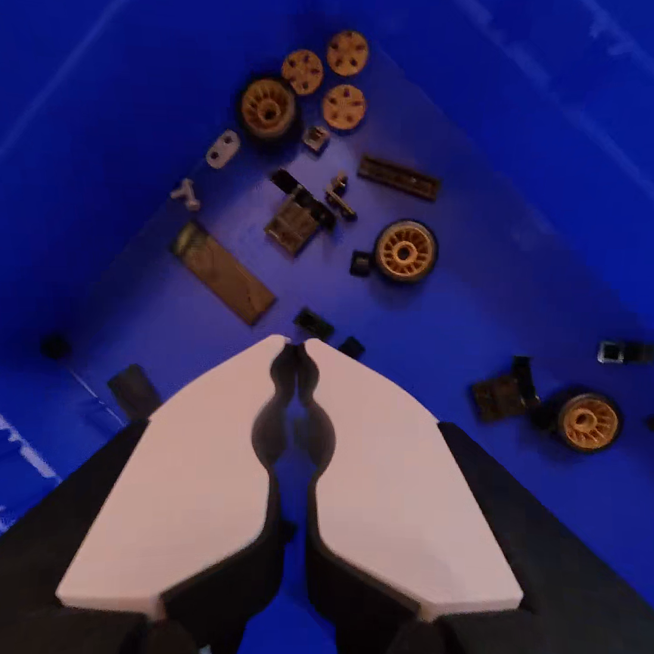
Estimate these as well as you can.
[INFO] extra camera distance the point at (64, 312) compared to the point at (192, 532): 135 millimeters.
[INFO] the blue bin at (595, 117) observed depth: 139 millimeters.
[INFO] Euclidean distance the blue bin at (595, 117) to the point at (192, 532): 143 millimeters.
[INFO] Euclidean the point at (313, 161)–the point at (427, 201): 47 millimeters.
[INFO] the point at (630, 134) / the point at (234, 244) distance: 135 millimeters.
